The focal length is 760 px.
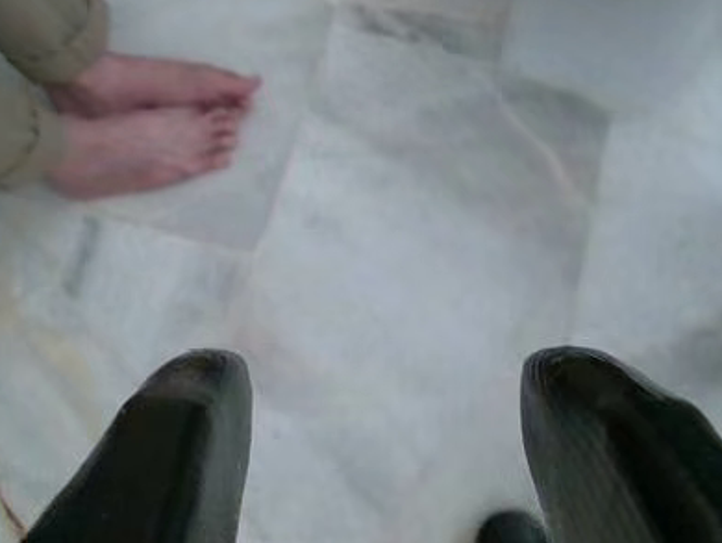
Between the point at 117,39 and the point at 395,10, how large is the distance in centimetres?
32.2

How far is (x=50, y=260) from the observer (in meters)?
0.798

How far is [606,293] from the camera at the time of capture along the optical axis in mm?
726

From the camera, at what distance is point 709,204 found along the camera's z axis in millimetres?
749

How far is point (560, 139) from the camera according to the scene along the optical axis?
78.8 centimetres

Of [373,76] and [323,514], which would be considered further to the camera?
[373,76]

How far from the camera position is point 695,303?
0.716 meters

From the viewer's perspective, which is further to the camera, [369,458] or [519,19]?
[519,19]

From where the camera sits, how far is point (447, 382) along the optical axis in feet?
2.322

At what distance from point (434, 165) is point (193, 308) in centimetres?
28.6

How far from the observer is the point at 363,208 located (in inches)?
30.69

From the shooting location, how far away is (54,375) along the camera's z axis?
2.464 ft

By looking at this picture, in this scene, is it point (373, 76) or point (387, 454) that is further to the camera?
point (373, 76)

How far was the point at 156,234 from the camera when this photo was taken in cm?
79.3

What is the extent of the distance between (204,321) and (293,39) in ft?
1.107

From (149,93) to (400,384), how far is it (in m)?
0.398

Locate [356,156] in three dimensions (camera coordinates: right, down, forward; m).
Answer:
(-0.006, -0.120, 0.802)

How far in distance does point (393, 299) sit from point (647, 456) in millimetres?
672

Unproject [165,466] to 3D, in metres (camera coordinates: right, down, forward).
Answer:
(-0.018, 0.017, 0.066)

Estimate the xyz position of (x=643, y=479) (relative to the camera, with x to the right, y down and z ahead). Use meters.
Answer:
(0.025, 0.019, 0.068)

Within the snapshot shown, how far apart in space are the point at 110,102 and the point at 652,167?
0.553 metres
